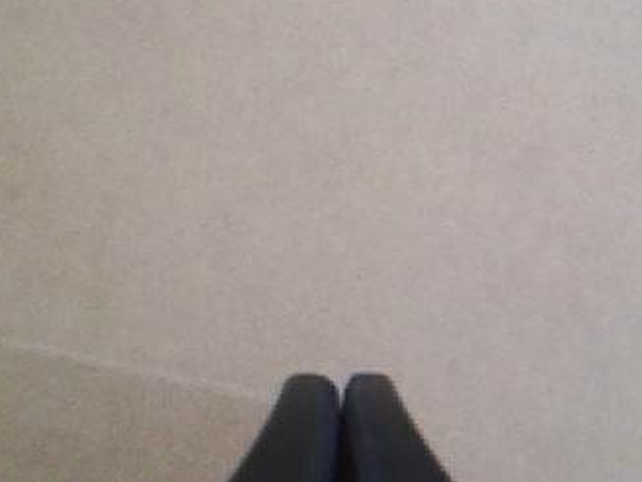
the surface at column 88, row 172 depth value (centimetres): 26.8
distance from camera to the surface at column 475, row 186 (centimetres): 26.7
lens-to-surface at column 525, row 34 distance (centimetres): 27.9
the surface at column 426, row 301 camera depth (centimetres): 25.9
